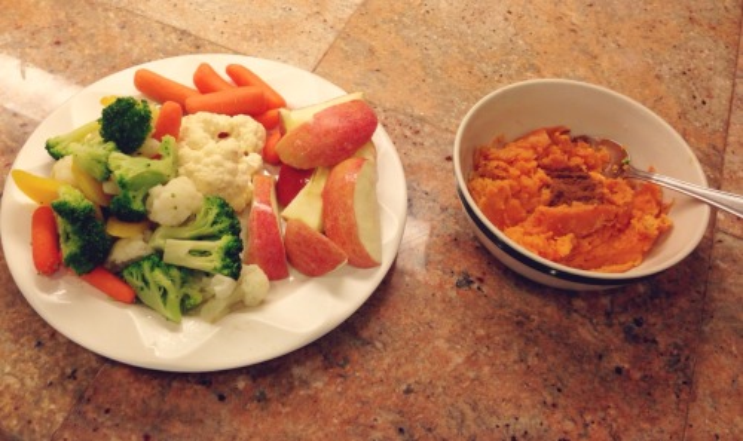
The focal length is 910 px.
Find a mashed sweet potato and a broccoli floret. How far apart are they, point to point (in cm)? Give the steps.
Mashed sweet potato: at (566, 201), depth ≈ 56.9 cm
Broccoli floret: at (202, 223), depth ≈ 53.2 cm
Gap across the image ≈ 22.2 cm
Depth gap = 56.9 - 53.2 = 3.7 cm
Distance = √(gap across the image² + depth gap²) = √(22.2² + 3.7²) = 22.5 cm
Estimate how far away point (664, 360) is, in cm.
56.2
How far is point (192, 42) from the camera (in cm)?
69.9
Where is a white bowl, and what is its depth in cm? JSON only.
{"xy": [596, 123], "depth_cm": 61.0}
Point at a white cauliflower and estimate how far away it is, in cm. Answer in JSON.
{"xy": [222, 155], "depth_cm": 54.8}
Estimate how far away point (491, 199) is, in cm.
56.2
